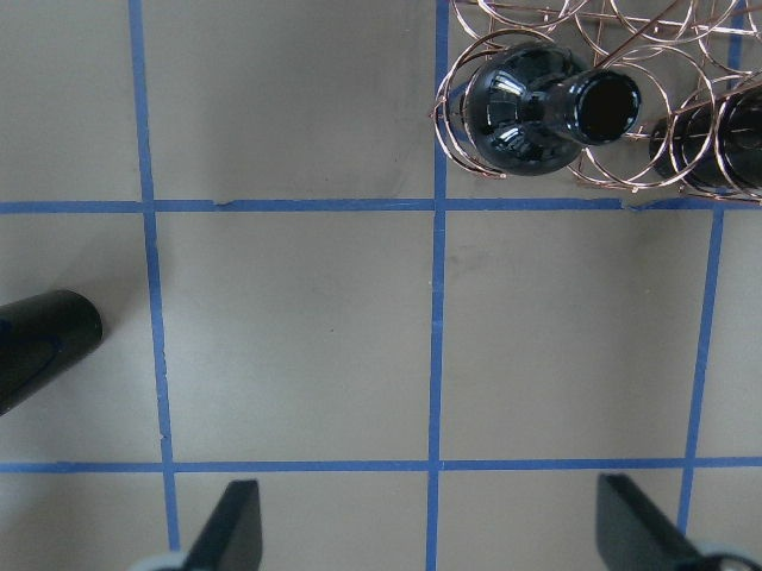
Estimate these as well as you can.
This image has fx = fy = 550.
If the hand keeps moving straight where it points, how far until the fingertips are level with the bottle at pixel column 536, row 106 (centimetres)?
11.1
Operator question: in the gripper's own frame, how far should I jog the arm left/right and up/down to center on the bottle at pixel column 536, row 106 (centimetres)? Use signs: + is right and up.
+6.0, +13.4
